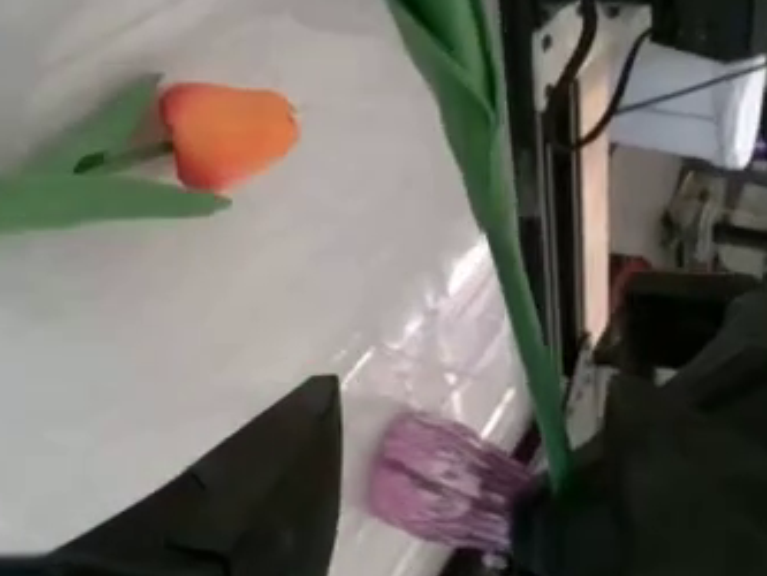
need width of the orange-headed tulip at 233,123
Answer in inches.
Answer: Roughly 1.6 in.
